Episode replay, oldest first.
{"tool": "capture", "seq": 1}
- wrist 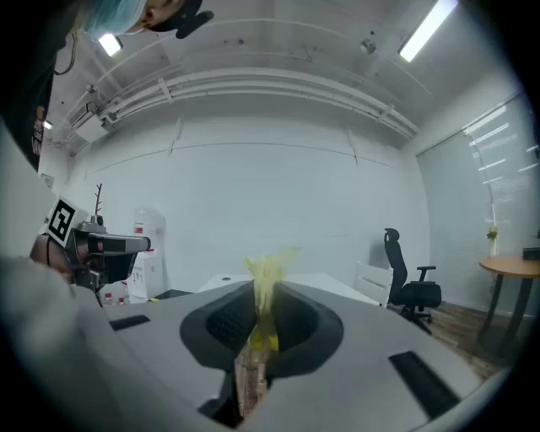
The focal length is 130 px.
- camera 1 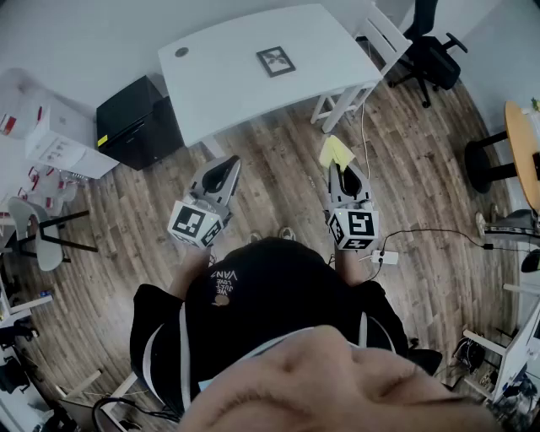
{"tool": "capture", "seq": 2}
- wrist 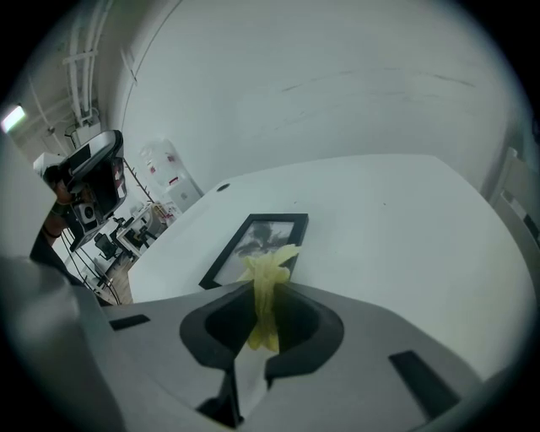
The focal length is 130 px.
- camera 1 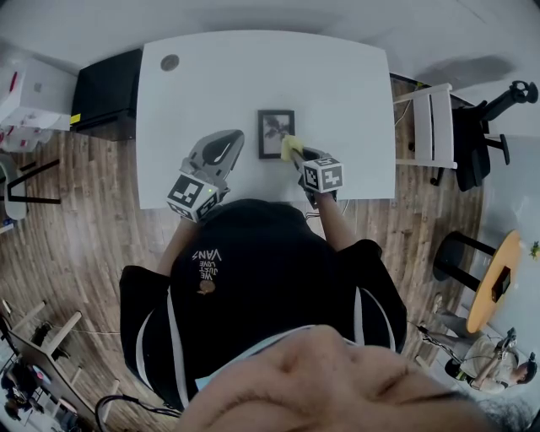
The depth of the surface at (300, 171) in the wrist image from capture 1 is 1.4 m.
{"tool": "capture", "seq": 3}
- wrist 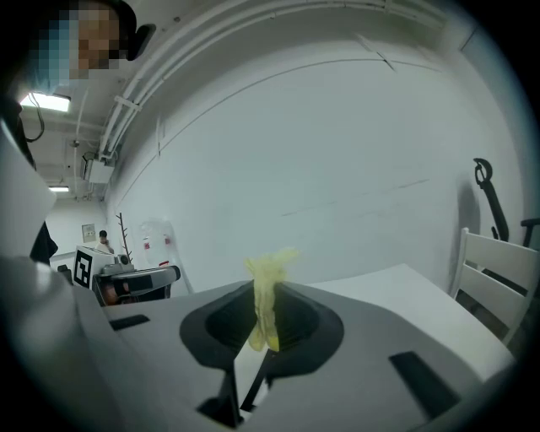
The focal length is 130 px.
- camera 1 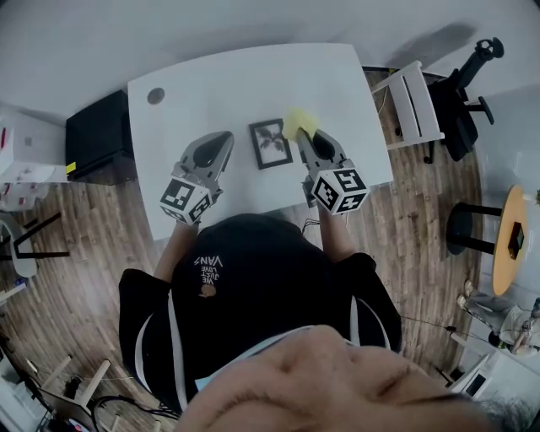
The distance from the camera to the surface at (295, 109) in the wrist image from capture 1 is 1.5 m.
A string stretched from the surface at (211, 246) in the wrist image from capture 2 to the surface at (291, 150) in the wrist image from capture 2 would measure 0.6 m.
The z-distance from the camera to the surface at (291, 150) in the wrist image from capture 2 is 0.6 m.
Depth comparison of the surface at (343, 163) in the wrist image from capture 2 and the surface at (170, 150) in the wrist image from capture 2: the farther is the surface at (170, 150) in the wrist image from capture 2.
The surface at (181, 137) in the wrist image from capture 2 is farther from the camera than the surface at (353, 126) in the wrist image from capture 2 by 0.4 m.
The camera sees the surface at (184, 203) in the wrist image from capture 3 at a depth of 1.0 m.
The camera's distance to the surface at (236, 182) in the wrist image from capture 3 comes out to 0.8 m.
